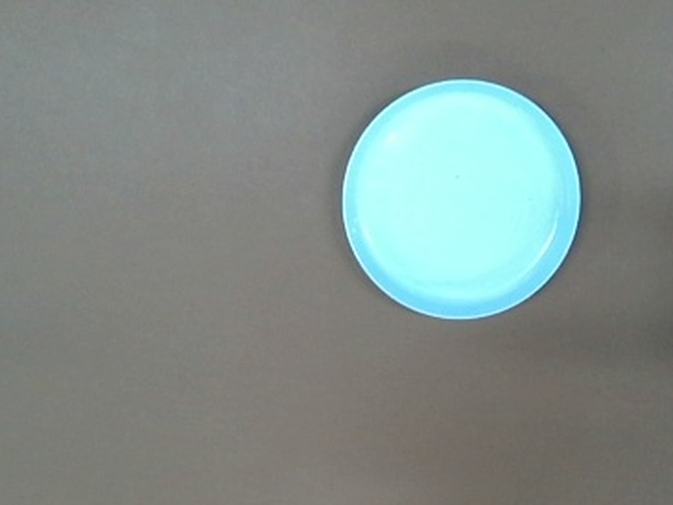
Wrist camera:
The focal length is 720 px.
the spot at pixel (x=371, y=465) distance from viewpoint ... 621 mm
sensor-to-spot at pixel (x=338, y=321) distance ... 603 mm
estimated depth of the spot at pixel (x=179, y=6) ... 579 mm
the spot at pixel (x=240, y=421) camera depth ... 631 mm
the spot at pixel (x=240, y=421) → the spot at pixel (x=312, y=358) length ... 89 mm
